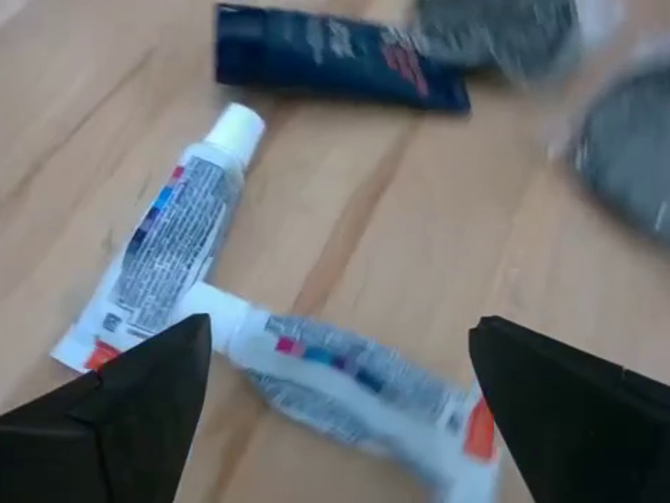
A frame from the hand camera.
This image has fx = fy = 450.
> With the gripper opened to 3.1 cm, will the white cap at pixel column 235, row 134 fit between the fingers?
yes
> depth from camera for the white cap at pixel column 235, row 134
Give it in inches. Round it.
6 in
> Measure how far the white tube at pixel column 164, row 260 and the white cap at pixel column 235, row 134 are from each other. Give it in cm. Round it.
5 cm
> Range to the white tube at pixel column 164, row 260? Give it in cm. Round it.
14 cm
